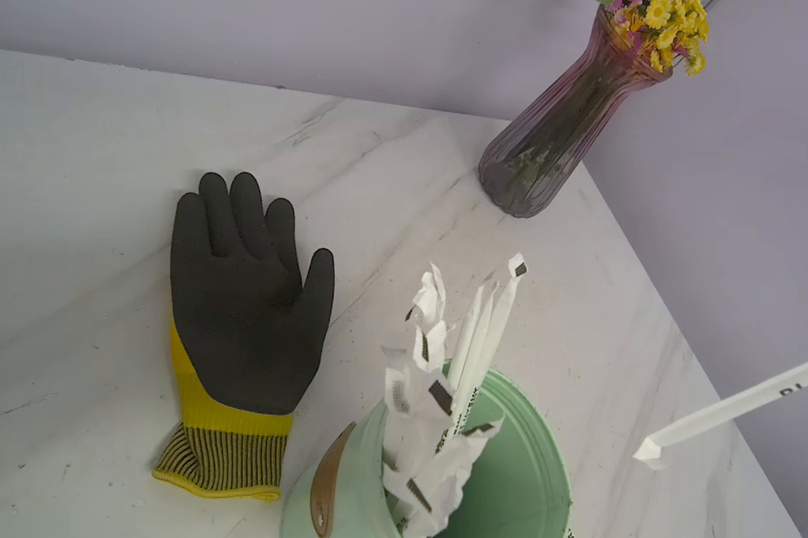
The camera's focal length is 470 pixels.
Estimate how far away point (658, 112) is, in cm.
72.1
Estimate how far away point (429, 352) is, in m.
0.152
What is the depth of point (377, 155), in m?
0.519
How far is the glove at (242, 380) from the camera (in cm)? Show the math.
Real size ≈ 22.6 cm
Edges: (234, 496), (258, 188)
Size in the image = √((258 − 234)² + (496 − 188)²) = 309 px
Distance from the camera = focal length × real size / size in the image = 470 × 22.6 / 309 = 34.4 cm
